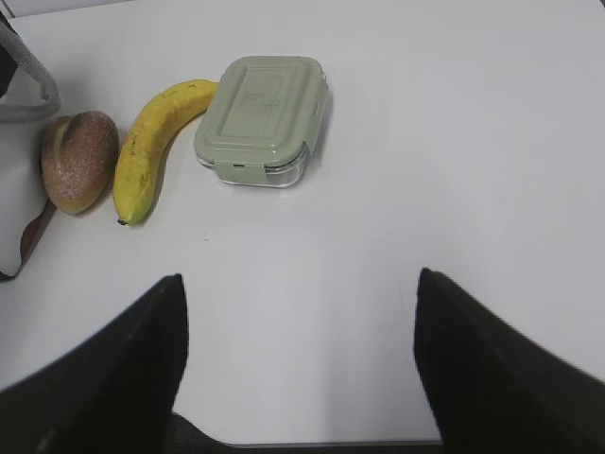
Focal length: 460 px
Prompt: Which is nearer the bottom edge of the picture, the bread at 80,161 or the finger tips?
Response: the finger tips

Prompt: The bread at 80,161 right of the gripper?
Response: nope

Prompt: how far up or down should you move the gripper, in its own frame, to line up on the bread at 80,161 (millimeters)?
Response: 65 down

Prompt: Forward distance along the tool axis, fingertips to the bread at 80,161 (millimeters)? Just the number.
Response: 318

